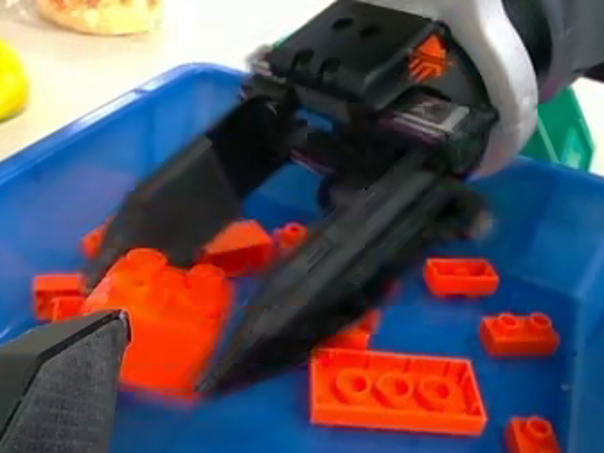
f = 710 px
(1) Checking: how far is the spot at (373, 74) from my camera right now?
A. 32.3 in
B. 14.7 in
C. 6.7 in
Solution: C.
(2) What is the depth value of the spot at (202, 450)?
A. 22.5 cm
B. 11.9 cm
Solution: A.
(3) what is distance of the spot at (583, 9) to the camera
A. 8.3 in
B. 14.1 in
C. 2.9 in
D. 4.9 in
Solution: A.
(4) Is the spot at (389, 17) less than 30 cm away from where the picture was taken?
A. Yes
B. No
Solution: A.
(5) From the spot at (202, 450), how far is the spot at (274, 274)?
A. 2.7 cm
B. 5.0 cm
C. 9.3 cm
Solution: C.
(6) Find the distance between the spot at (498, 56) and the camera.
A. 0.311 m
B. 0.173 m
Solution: B.
